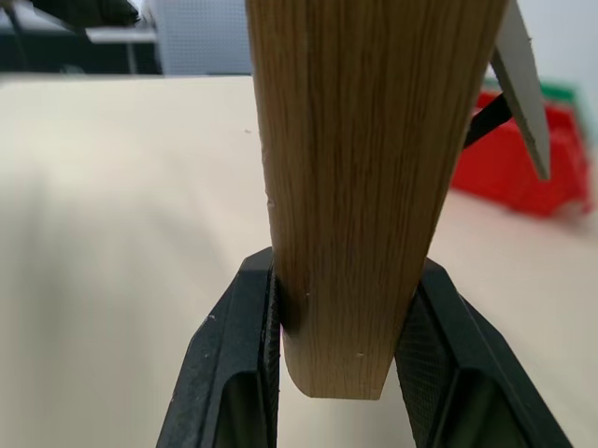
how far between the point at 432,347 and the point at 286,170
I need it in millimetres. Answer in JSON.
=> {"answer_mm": 40}
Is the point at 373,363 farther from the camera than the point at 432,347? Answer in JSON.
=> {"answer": true}
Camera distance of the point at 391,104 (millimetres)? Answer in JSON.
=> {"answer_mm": 55}
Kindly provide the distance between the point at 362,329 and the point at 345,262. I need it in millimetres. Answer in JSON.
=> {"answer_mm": 20}
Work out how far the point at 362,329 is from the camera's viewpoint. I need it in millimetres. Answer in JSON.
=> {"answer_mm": 79}
